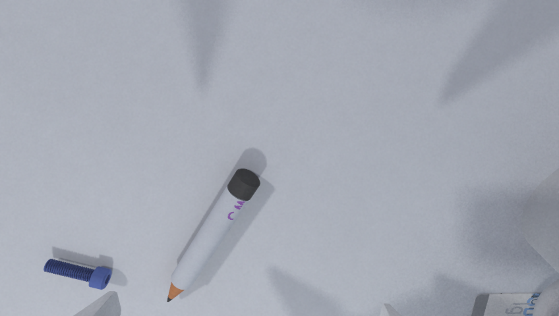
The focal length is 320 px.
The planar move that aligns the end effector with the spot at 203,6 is 1 inch left and 4 inches up.
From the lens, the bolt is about 8 inches away.
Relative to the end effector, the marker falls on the left.
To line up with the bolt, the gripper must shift left.
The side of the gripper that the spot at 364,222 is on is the right.
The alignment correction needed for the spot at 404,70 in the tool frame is 3 inches right and 3 inches up.
